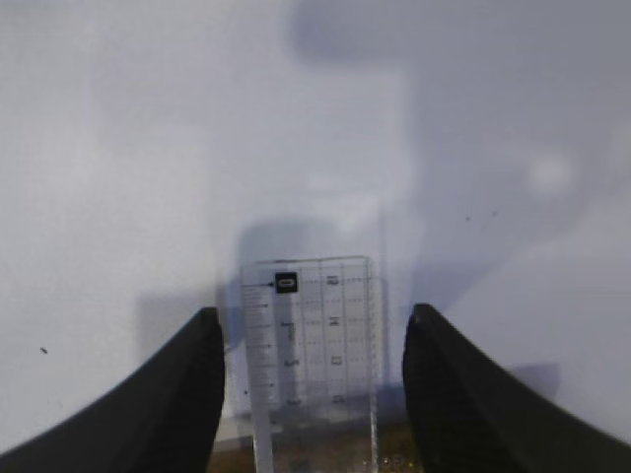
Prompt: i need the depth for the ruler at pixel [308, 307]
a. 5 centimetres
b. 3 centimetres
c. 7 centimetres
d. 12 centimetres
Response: d

